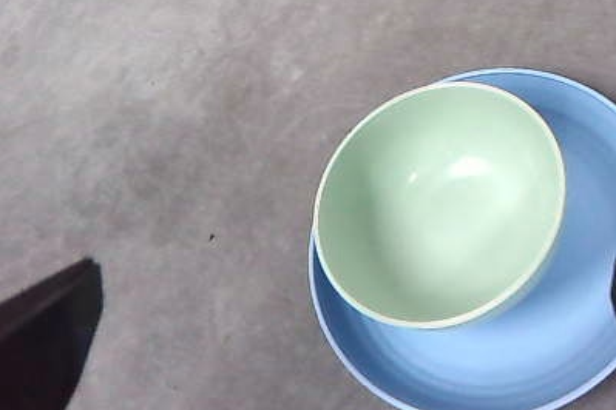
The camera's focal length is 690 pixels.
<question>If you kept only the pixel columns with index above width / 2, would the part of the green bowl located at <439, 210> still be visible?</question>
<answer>yes</answer>
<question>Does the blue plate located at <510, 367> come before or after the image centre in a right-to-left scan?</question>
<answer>before</answer>
